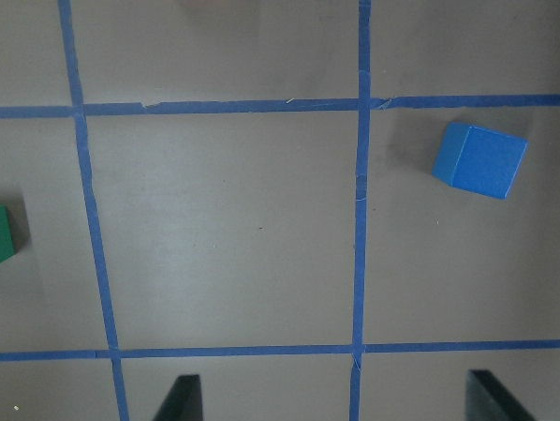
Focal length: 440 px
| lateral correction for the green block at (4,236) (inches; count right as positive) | -11.0 |
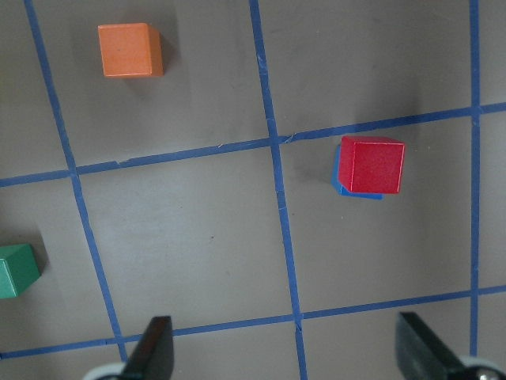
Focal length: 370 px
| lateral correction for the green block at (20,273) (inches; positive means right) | -11.6 |
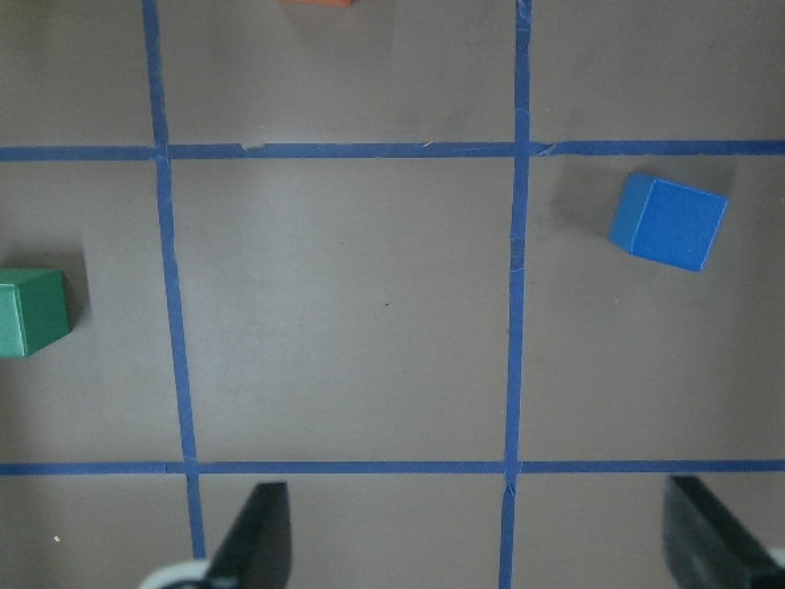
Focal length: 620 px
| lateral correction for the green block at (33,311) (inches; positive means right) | -10.8 |
